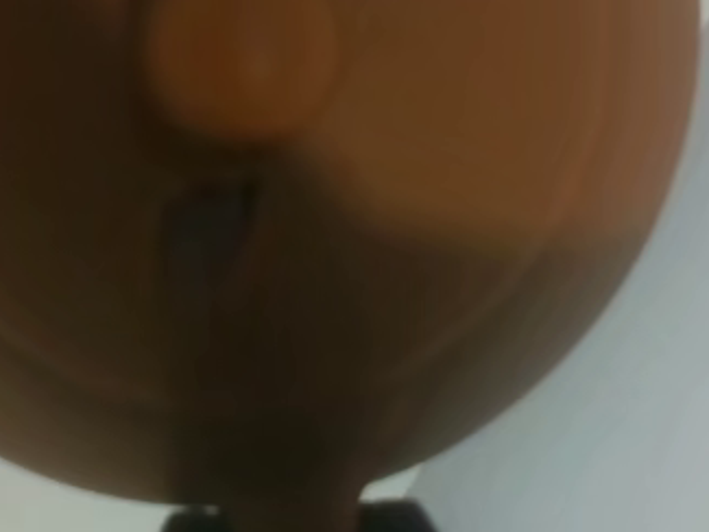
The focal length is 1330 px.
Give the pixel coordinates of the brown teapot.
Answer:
(234,140)

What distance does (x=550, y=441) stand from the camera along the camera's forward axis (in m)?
0.53

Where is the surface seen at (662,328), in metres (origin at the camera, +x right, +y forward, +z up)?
(0.111, 0.498, -0.022)

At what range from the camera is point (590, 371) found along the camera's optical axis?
0.52m

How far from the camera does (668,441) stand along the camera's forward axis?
50.1cm

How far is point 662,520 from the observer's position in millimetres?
506

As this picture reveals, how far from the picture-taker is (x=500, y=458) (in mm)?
547

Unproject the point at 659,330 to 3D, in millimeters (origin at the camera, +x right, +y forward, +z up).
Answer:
(111, 499, -23)

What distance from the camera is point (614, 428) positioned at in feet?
1.69

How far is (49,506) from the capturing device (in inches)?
13.29

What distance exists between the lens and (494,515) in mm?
552
